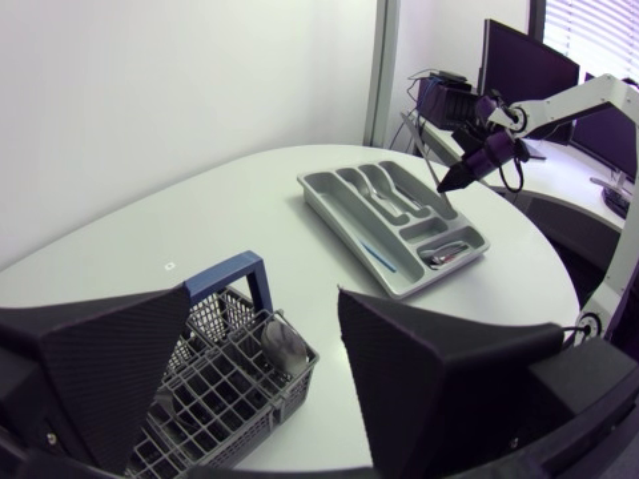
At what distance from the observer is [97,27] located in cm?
36.6

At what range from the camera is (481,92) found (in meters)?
0.97

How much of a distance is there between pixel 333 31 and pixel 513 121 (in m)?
0.79

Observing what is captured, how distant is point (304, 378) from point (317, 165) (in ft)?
2.18

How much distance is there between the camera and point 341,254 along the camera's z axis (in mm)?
556

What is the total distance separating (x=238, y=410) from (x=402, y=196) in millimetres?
589

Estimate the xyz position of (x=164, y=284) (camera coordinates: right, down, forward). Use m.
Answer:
(-0.257, 0.079, 0.455)

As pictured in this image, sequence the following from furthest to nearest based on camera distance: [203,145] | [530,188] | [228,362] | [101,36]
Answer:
[530,188], [203,145], [101,36], [228,362]

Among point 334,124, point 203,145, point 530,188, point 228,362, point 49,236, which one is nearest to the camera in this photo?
point 228,362

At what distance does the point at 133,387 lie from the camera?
6.3cm

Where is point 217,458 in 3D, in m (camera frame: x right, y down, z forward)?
(-0.078, 0.188, 0.195)

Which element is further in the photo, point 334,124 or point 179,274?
point 334,124

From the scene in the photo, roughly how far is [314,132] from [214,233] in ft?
2.23

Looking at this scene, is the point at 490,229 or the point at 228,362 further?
the point at 490,229

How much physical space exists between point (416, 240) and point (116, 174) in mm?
678

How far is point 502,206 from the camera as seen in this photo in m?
0.75

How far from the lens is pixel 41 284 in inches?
15.53

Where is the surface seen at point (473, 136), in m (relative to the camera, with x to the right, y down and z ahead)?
(0.285, -0.179, 0.475)

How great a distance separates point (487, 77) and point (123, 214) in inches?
51.24

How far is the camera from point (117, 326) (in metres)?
0.06

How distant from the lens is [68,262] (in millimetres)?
450

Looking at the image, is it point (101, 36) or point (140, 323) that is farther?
point (101, 36)

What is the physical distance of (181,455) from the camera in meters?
0.18
